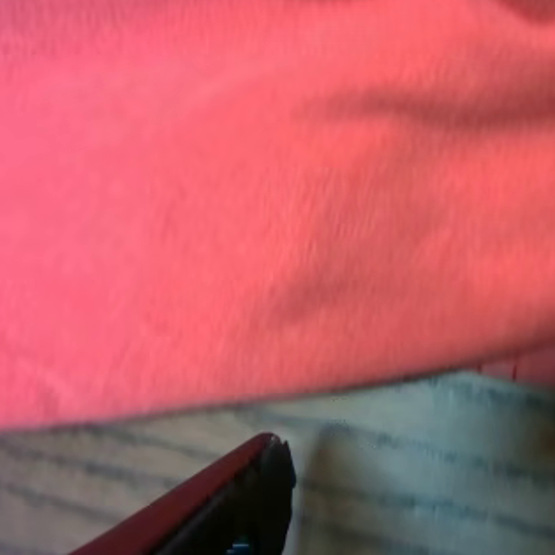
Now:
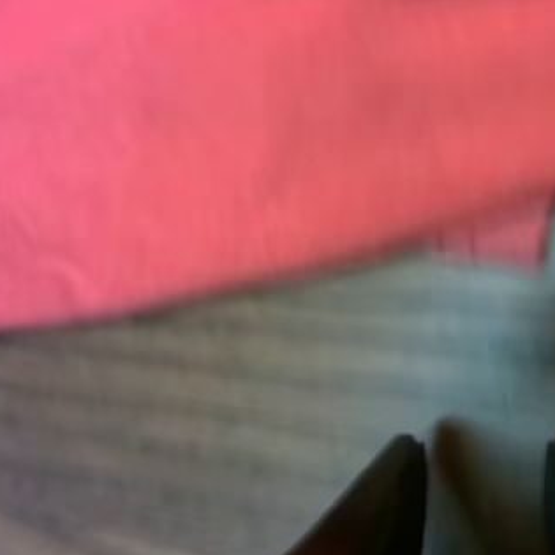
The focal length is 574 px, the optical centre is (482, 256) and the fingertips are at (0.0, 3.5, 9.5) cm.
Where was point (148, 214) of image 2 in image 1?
[151, 328]
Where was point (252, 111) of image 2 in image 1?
[280, 233]
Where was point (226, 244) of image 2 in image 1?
[234, 362]
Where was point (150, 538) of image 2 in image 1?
out of view
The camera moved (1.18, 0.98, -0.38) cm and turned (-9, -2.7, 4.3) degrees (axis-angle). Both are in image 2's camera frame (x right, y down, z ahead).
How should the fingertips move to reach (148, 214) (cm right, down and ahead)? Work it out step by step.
In image 1: (151, 328)
Lens distortion: small
With the camera's turn undone = (151, 328) rotated by (9, 2.7, -4.3) degrees = (192, 260)
Disparity in y = 260 − 214 = 46 px
Pixels from centre = 260 − 256 = 4 px
Depth = (focal length × move down − pixels from centre × move ahead) / disparity = (574 × 0.98 − 4 × (-0.38)) / 46 = (562.52 − (-1.52)) / 46 = 564.04 / 46 = 12.3 cm
Right of the camera = (x − centre x) × depth / focal length = (148 − 482) × 12.3 / 574 = -7.2 cm
Down from the camera = (y − centre y) × depth / focal length = (214 − 256) × 12.3 / 574 = -0.9 cm
From the fingertips = (right, down, depth) − fingertips = (-7.2, -0.9, 12.3) − (0.0, 3.5, 9.5) = (-7.2, -4.4, 2.8) cm
Between the fingers? no
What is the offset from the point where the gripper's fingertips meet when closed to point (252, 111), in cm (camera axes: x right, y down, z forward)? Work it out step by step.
In image 1: (280, 233)
Lens distortion: small
With the camera's turn undone = (280, 233) rotated by (9, 2.7, -4.3) degrees = (302, 157)
Disparity in x = 302 − 252 = 50 px
Pixels from centre = 302 − 482 = -180 px
Depth = (focal length × move right − pixels from centre × move ahead) / disparity = (574 × 1.18 − (-180) × (-0.38)) / 50 = (677.32 − 68.4) / 50 = 608.92 / 50 = 12.2 cm
Right of the camera = (x − centre x) × depth / focal length = (252 − 482) × 12.2 / 574 = -4.9 cm
Down from the camera = (y − centre y) × depth / focal length = (111 − 256) × 12.2 / 574 = -3.1 cm
From the fingertips = (right, down, depth) − fingertips = (-4.9, -3.1, 12.2) − (0.0, 3.5, 9.5) = (-4.9, -6.6, 2.7) cm
Between the fingers? no
